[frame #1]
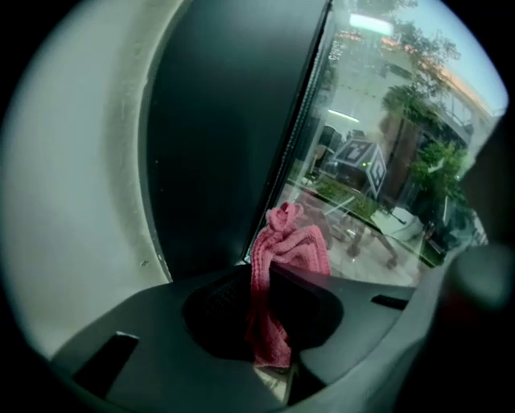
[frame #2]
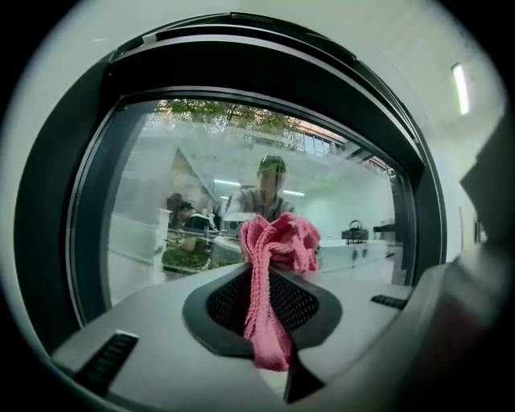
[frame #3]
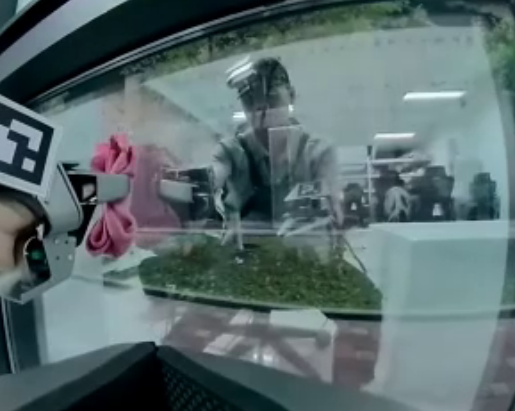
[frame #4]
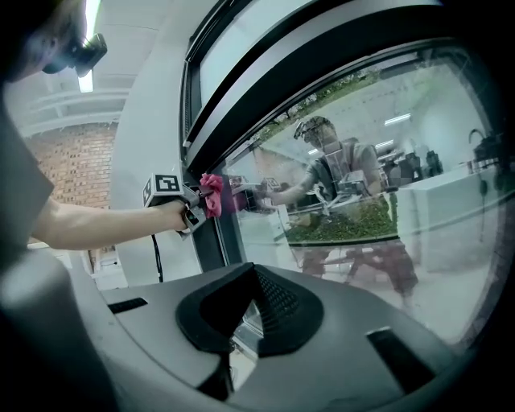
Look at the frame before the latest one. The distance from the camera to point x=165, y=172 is 0.367 m.
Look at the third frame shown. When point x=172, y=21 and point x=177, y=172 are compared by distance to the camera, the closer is point x=172, y=21.
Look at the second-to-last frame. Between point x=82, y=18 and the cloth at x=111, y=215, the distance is 0.248 m.
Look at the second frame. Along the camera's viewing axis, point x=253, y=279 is 0.088 m out.
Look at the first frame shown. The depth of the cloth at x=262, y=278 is 0.091 m.
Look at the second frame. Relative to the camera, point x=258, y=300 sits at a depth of 0.082 m.
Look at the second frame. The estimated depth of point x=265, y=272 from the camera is 0.089 m.
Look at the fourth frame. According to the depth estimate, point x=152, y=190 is 0.194 m from the camera.
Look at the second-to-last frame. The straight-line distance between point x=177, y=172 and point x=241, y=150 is 0.096 m.
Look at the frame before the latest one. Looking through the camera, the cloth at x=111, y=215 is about 0.242 m away.
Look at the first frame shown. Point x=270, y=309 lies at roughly 0.088 m from the camera.
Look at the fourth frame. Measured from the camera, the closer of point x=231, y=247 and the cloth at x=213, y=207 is the cloth at x=213, y=207.
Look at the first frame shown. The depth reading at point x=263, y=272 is 0.092 m.
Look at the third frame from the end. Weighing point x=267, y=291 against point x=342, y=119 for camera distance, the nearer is point x=267, y=291.
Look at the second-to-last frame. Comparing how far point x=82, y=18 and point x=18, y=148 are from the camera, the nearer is point x=18, y=148.
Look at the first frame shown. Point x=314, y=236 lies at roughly 0.103 m from the camera.
